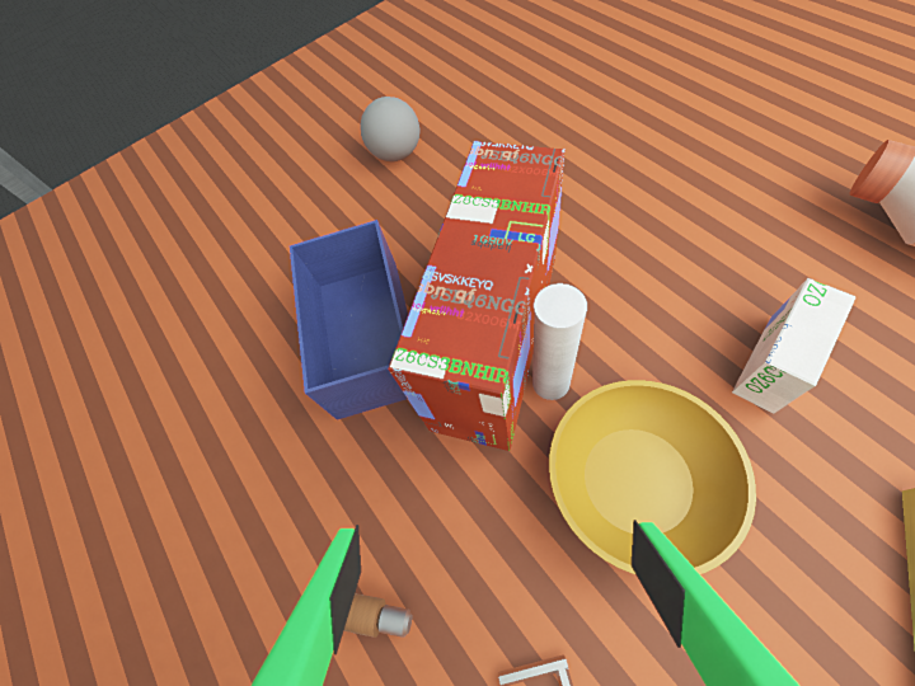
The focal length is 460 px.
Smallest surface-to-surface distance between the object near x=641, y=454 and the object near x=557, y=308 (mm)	13
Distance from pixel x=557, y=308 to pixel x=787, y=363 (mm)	109
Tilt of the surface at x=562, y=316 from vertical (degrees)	90
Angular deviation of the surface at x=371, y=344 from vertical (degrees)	90
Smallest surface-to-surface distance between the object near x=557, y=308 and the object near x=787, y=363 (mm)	81
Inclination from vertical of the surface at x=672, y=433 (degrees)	46
